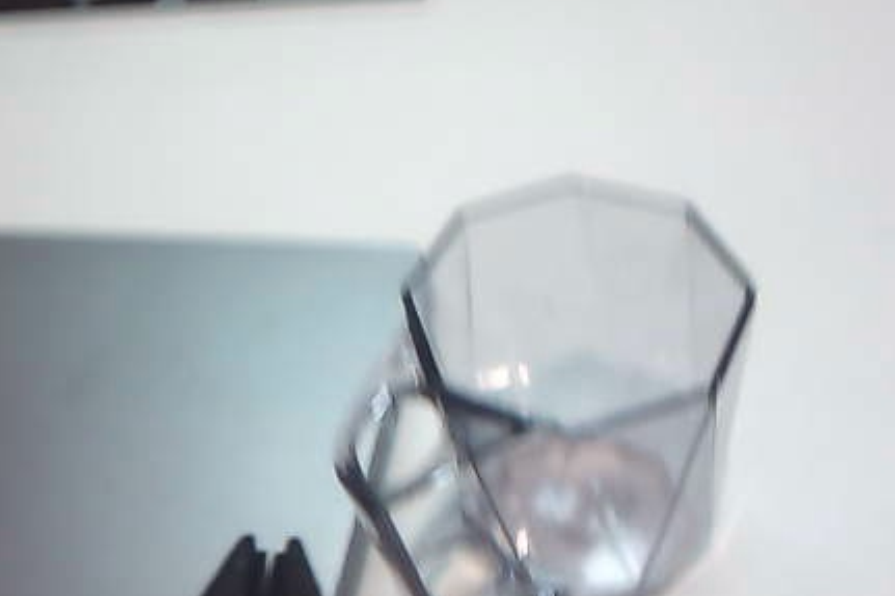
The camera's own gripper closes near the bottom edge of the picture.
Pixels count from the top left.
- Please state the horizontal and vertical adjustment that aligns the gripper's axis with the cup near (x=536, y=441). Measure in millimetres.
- It's 44 millimetres right and 65 millimetres down in the gripper's frame.
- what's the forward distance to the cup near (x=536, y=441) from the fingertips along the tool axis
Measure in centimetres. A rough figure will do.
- Around 8 centimetres to go.
